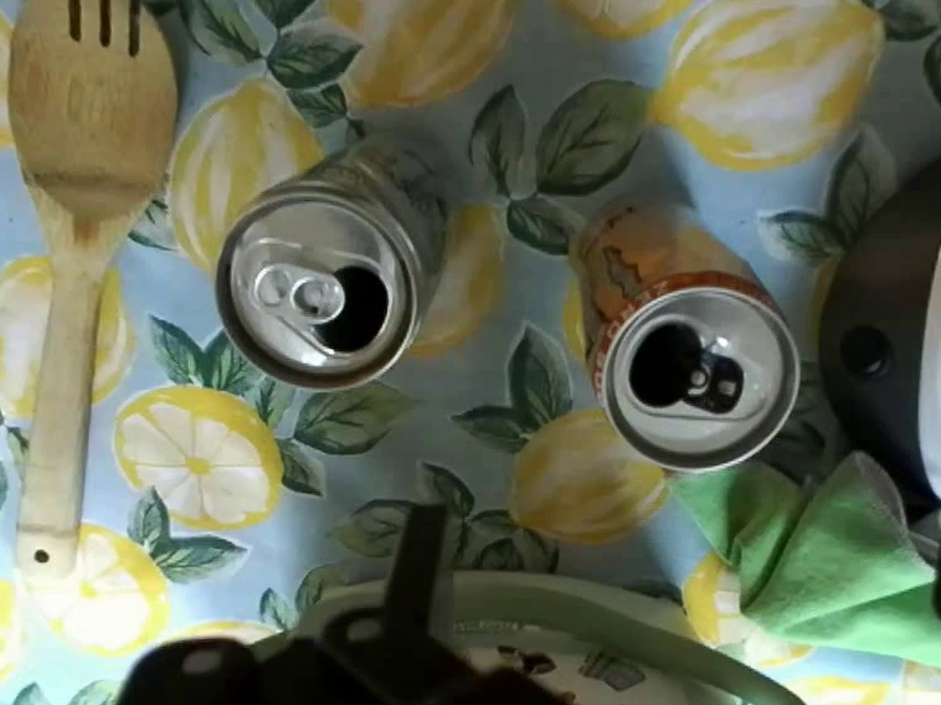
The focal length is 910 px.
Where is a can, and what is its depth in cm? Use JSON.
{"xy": [690, 359], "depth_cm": 24.9}
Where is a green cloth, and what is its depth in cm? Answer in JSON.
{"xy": [817, 551], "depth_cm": 39.5}
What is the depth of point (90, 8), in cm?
34.6
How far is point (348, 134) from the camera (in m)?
0.368
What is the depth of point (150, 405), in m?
0.416
